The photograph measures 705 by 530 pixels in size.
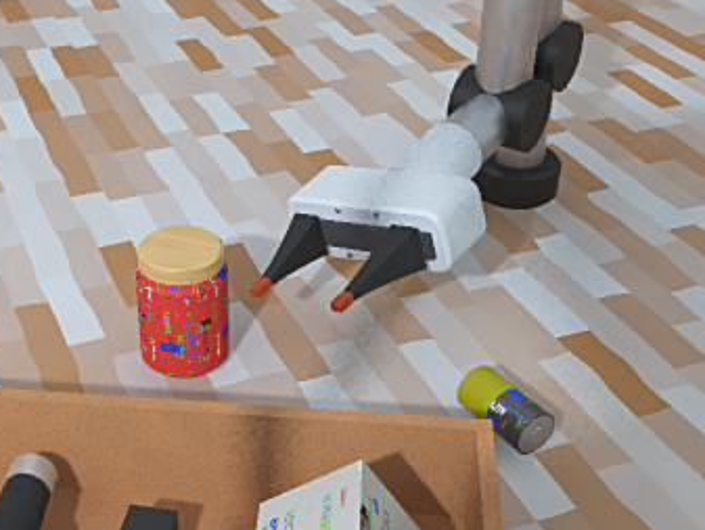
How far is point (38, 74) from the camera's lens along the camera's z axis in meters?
1.292

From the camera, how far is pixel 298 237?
2.758 ft

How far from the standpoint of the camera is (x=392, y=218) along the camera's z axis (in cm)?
81.8

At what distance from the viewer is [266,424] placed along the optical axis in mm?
696

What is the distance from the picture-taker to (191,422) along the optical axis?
69.8 cm

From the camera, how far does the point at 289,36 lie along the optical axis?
1401 mm

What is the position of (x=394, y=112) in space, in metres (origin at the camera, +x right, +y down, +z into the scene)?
(0.042, -0.159, 1.231)

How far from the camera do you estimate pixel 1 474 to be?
728mm

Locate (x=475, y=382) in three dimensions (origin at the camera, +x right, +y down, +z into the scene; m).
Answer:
(0.083, 0.080, 0.804)

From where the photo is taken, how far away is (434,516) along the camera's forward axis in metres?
0.731

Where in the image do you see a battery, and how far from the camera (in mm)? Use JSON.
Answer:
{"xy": [505, 409], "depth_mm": 783}
